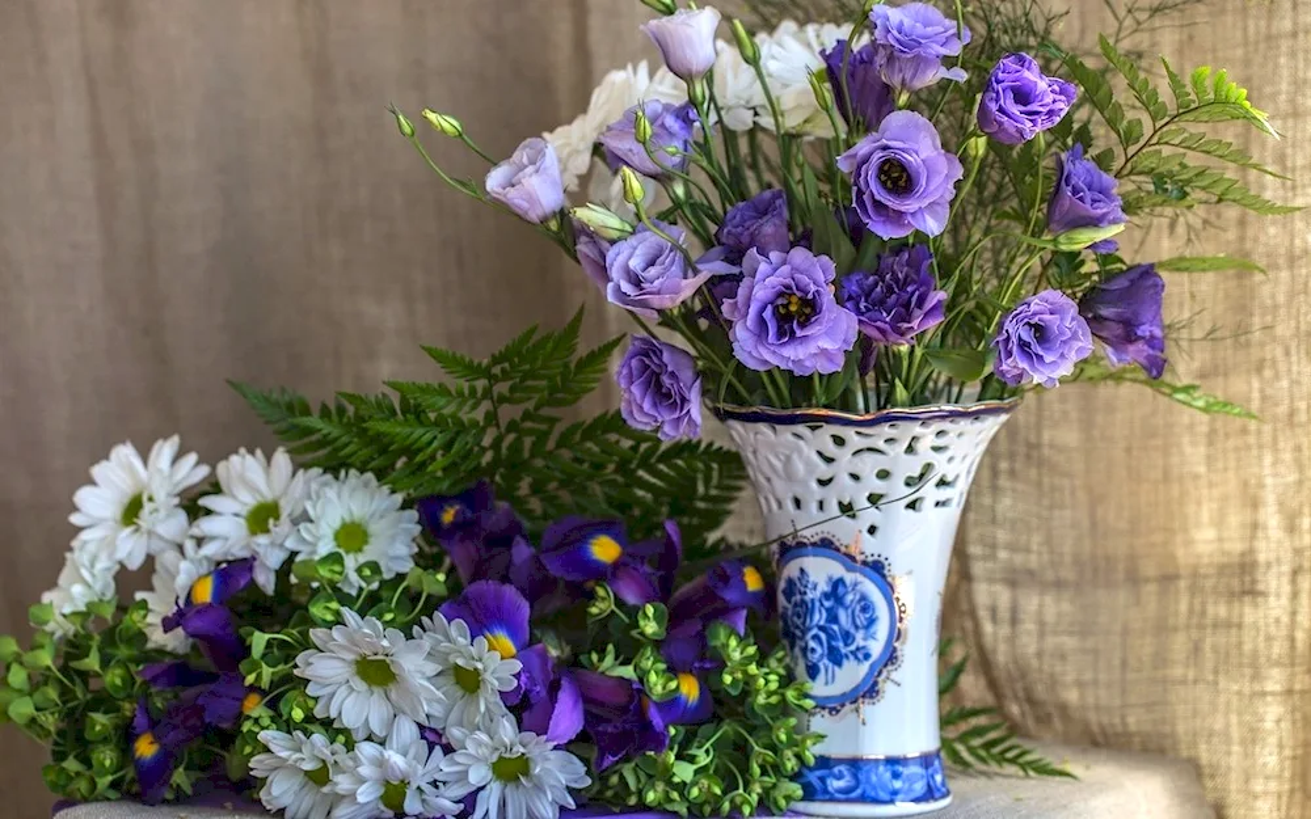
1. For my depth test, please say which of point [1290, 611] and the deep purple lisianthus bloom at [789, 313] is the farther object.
Looks like point [1290, 611].
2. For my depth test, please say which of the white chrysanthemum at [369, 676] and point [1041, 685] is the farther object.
Looks like point [1041, 685].
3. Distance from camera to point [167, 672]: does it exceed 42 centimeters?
yep
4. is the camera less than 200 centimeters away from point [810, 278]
yep
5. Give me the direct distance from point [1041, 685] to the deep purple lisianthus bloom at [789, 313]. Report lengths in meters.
The distance is about 0.408 meters.
